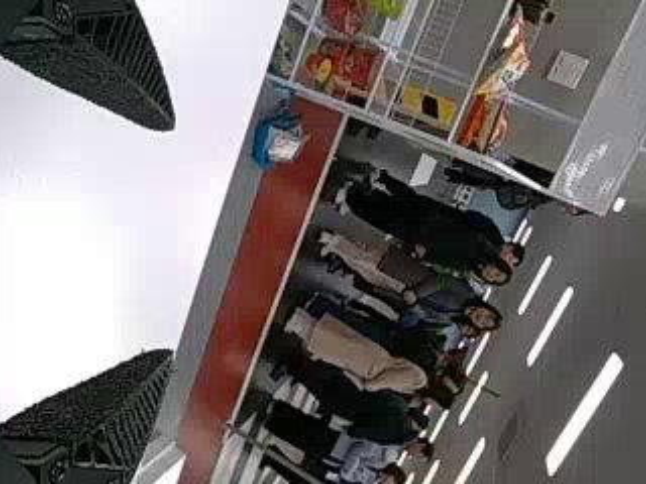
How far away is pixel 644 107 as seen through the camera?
4.283ft

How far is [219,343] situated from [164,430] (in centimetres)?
59.4

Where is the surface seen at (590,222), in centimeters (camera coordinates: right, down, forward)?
(404.8, -29.2, 635.6)

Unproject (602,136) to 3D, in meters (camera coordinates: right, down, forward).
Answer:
(0.904, -0.343, 1.352)

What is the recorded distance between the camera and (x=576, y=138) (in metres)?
1.376

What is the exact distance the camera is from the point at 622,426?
3.101 metres

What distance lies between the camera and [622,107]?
1.325m

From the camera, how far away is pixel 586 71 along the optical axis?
173.3 cm

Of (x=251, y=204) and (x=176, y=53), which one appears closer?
(x=176, y=53)

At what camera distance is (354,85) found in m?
1.461

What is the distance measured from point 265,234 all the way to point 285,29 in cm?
145.5

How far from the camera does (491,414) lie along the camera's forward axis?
6752 mm

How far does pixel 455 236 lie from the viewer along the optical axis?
322.8cm

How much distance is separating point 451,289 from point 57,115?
3.281 metres

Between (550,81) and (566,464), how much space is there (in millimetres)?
3405

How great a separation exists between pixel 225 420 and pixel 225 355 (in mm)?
927

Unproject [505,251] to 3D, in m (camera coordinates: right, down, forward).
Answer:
(1.342, 0.066, 3.133)

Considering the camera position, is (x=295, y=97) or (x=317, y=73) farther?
(x=295, y=97)

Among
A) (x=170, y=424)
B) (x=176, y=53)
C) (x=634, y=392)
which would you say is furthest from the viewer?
(x=634, y=392)

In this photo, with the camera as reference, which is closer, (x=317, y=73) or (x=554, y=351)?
(x=317, y=73)

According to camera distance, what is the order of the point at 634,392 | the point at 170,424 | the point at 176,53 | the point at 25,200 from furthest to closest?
1. the point at 634,392
2. the point at 170,424
3. the point at 176,53
4. the point at 25,200

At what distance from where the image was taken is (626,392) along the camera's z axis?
3.255 metres

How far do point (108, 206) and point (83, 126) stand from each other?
7.8cm
